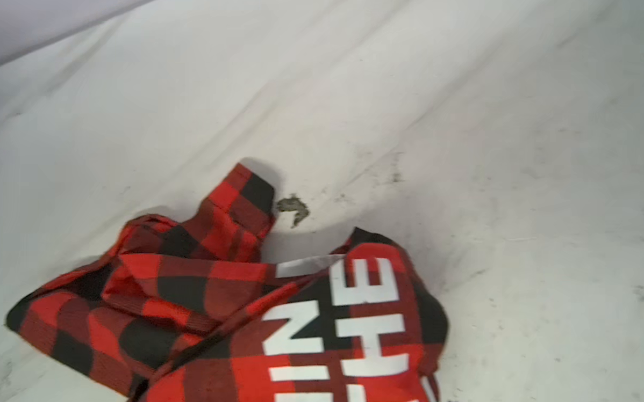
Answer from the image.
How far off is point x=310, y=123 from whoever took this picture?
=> 12.8 inches
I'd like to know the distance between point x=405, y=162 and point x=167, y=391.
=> 8.9 inches
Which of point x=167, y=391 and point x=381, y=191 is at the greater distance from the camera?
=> point x=381, y=191
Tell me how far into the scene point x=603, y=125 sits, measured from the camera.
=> 9.8 inches
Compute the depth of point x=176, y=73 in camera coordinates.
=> 15.7 inches
